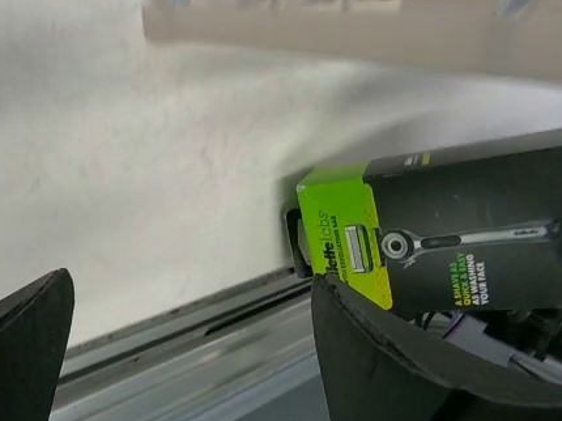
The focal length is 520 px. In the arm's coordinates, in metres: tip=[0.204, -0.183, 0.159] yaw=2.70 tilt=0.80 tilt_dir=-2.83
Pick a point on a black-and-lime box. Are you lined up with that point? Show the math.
Black-and-lime box: at (482, 225)
Going straight down, the gripper lands at: (32, 169)
Gap right in the picture ≈ 0.225 m
Gap up in the picture ≈ -0.042 m
Picture right, in the arm's axes = (cos(yaw), sin(yaw)) = (cos(2.70), sin(2.70)) = (-0.904, 0.427)
Picture up, in the arm's axes = (-sin(yaw), cos(yaw)) = (-0.427, -0.904)
Move = gap right × picture right + gap up × picture up = 0.225 × (-0.904, 0.427) + (-0.042) × (-0.427, -0.904) = (-0.185, 0.134) m
Goal = tip + move = (0.204, -0.183) + (-0.185, 0.134) = (0.019, -0.049) m
Distance to move = √((-0.185)² + 0.134²) = 0.228 m
Lined up (within 0.02 m)? 0.228 ≥ 0.02, so no
